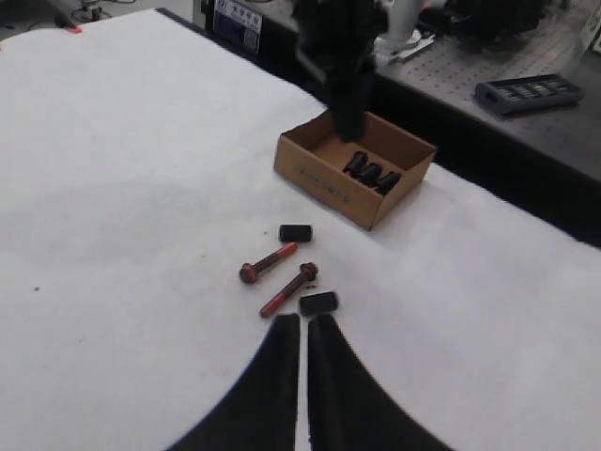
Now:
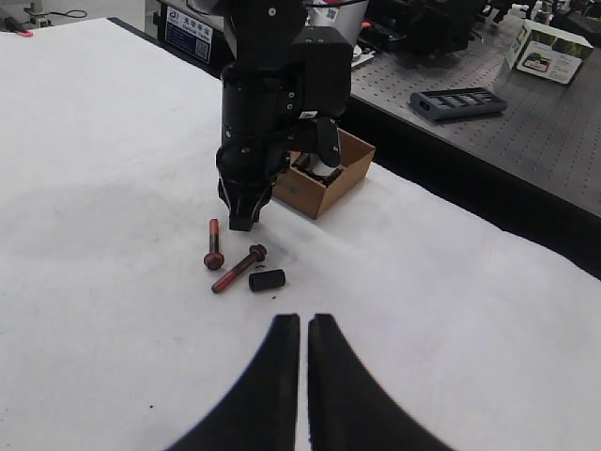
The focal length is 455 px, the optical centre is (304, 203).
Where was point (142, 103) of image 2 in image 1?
[189, 103]
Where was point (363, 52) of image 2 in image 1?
[423, 36]
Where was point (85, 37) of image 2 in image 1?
[133, 31]
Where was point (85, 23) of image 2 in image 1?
[133, 15]
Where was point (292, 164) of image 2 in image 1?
[344, 169]
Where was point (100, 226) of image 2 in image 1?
[146, 241]
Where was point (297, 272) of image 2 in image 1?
[349, 294]
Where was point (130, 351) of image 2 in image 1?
[176, 384]
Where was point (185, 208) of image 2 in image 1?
[232, 219]
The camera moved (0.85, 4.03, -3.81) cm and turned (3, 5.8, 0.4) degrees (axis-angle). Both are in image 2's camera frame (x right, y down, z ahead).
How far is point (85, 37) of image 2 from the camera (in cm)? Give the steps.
Match in image 1: (133, 31)
Lens distortion: small
Corrected for the turn = (133, 31) rotated by (-3, -5.8, -0.4) degrees = (81, 52)
Disparity in y = 52 - 37 = 15 px
Pixels from centre = 52 - 203 = -151 px
Depth = (focal length × move down - pixels from centre × move ahead) / disparity = (455 × 4.03 - (-151) × (-3.81)) / 15 = (1833.65 - 575.31) / 15 = 1258.34 / 15 = 83.9 cm
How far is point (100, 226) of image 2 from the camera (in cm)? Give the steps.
Match in image 1: (146, 241)
Lens distortion: small
Corrected for the turn = (146, 241) rotated by (-3, -5.8, -0.4) degrees = (92, 269)
Disparity in y = 269 - 226 = 43 px
Pixels from centre = 269 - 203 = 66 px
Depth = (focal length × move down - pixels from centre × move ahead) / disparity = (455 × 4.03 - 66 × (-3.81)) / 43 = (1833.65 - (-251.46)) / 43 = 2085.11 / 43 = 48.5 cm
